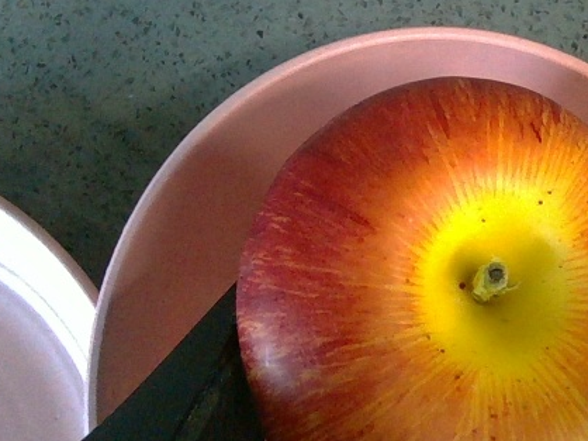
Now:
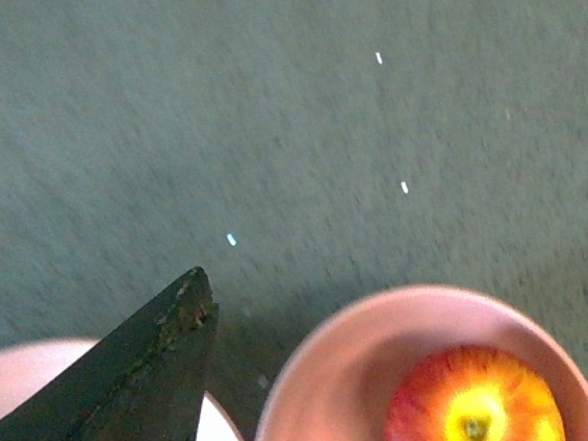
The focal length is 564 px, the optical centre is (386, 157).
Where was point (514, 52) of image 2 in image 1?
out of view
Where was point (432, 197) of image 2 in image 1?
out of view
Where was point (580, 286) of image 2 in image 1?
out of view
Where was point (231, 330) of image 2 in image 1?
[99, 125]
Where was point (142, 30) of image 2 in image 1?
out of view
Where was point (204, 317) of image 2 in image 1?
on the gripper
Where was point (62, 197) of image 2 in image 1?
out of view
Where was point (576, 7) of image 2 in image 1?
out of view
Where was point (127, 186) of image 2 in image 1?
out of view
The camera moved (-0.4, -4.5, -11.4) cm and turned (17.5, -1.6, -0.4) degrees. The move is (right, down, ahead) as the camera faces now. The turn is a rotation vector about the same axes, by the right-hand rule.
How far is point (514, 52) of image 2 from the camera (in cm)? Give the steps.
Match in image 1: out of view, so can't triangulate
Estimated depth ~ 39.6 cm
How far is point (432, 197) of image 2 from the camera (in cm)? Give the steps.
Match in image 1: out of view, so can't triangulate
Estimated depth ~ 32.7 cm
